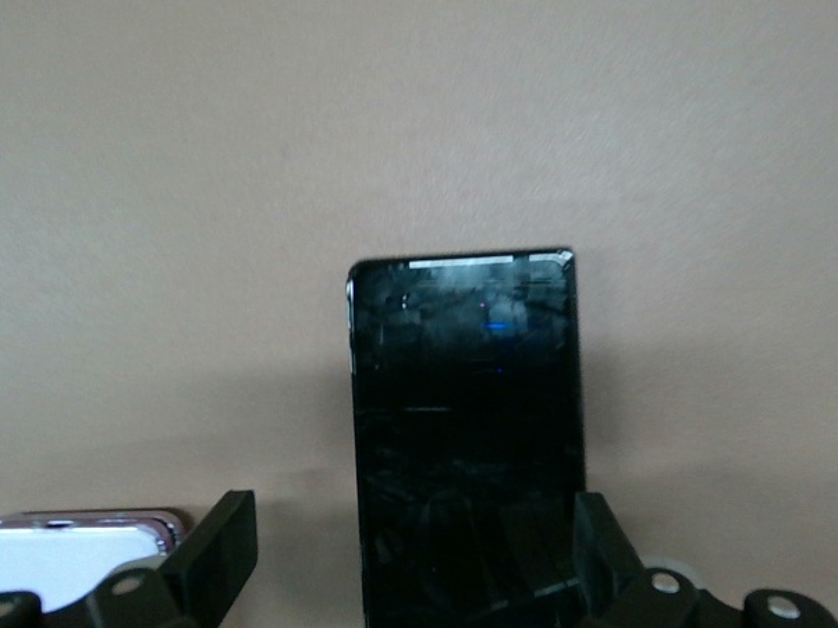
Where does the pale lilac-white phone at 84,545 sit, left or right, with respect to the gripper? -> Going by the photo, left.
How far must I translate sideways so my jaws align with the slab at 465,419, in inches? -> Maybe 0.6 in to the right.
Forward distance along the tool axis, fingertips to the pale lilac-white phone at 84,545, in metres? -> I'd say 0.008 m.
